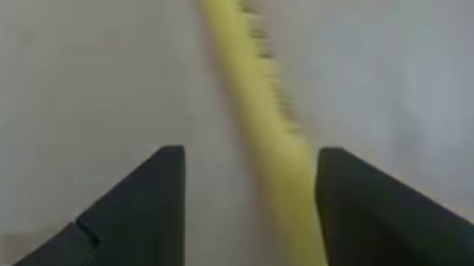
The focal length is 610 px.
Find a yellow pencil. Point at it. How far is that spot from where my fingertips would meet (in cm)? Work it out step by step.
Where the fingertips would meet: pixel (252, 168), depth ≈ 10.9 cm
Yellow pencil: pixel (281, 152), depth ≈ 12.6 cm
Ahead = object depth − fingertip depth = 12.6 − 10.9 = 1.7 cm
Right of the fingertips ≈ 0.8 cm
Down from the fingertips ≈ 0.0 cm
Straight-line distance = √(ahead² + right² + down²) = √(1.7² + 0.8² + 0.0²) = 1.9 cm
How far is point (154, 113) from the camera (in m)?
0.13
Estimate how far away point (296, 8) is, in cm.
13.6
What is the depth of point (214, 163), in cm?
13.0
